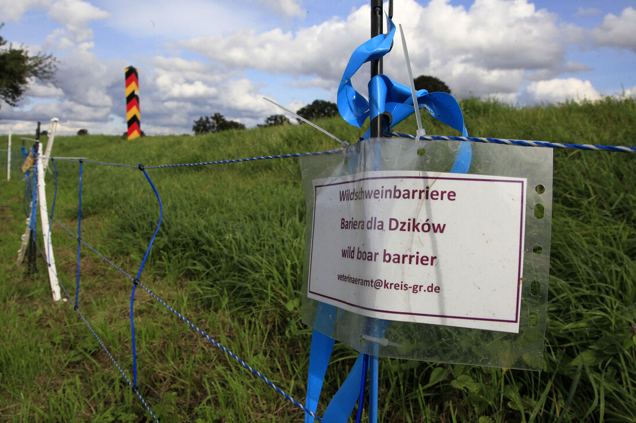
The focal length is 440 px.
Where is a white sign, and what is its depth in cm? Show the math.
Position in the image: (420, 247)
Opposite edges: (313, 236), (523, 257)
Size in pixels = √((523 - 313)² + (257 - 236)²) = 211 px
Real size ≈ 20.2 cm
Depth = focal length × real size / size in pixels = 440 × 20.2 / 211 = 42.1 cm
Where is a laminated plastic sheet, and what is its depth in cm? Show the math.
Position in the image: (439, 333)
Opposite edges: (325, 155), (542, 354)
Size in pixels = √((542 - 325)² + (354 - 155)²) = 294 px
Real size ≈ 28.3 cm
Depth = focal length × real size / size in pixels = 440 × 28.3 / 294 = 42.4 cm
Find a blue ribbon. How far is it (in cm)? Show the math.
Position in the image: (390, 92)
Opposite edges: (344, 72), (464, 126)
Size in pixels = √((464 - 344)² + (126 - 72)²) = 132 px
Real size ≈ 14.4 cm
Depth = focal length × real size / size in pixels = 440 × 14.4 / 132 = 48.0 cm
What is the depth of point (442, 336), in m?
0.425
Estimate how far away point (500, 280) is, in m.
0.412
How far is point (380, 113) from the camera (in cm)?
47.1
